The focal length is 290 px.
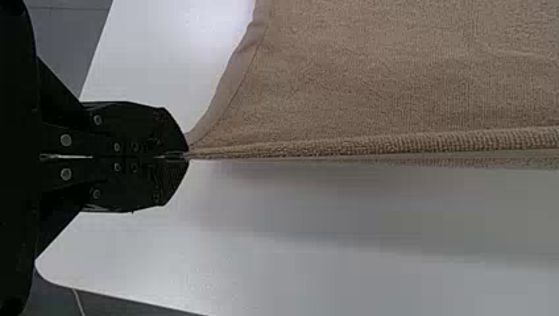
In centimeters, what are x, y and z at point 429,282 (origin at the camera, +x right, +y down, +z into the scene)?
(10.6, 8.9, 20.0)

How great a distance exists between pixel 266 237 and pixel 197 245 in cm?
5.8

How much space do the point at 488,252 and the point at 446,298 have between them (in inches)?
1.76

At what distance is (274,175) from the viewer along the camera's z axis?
0.237 metres

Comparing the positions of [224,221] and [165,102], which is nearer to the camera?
[224,221]

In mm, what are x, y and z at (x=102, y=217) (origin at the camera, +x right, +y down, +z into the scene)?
(-158, 54, 252)

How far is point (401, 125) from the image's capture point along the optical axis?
0.234m

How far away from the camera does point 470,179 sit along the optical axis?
21.6 centimetres

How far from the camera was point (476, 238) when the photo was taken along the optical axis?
204 mm

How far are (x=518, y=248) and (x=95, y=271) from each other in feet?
1.083

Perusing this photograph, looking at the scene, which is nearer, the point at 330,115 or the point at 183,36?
the point at 330,115

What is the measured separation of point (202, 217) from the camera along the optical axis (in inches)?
9.29

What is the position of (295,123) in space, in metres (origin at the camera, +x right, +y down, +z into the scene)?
(0.014, -0.029, 0.246)

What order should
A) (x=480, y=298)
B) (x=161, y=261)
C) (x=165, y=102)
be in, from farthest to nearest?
(x=165, y=102) → (x=161, y=261) → (x=480, y=298)

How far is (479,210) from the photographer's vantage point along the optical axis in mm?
210

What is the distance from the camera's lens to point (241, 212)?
23.2 cm

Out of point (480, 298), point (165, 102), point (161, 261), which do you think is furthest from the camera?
point (165, 102)

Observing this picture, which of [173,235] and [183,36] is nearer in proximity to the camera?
[173,235]

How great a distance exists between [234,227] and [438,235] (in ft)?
0.509

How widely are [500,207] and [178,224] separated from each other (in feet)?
0.819

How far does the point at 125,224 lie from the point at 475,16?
1.166ft

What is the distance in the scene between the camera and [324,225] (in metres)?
0.223

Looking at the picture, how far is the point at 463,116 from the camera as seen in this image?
0.737ft
